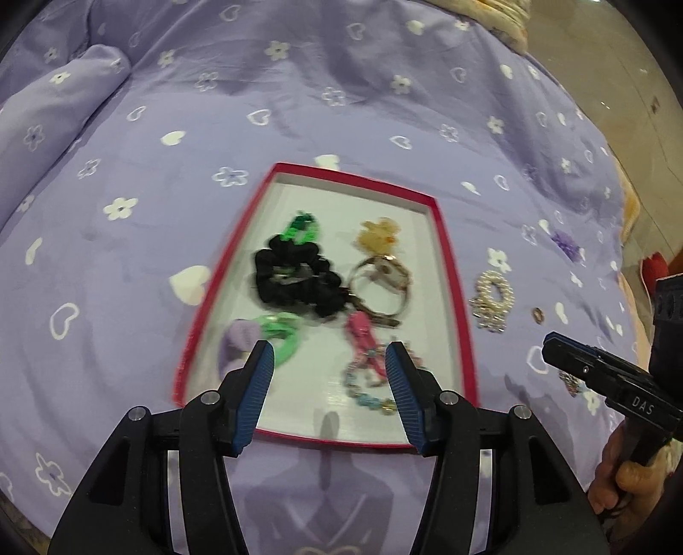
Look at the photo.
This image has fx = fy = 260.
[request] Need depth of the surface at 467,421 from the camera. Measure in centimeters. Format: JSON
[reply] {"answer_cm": 6.2}
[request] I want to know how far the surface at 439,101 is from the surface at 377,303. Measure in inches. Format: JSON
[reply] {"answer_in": 18.4}
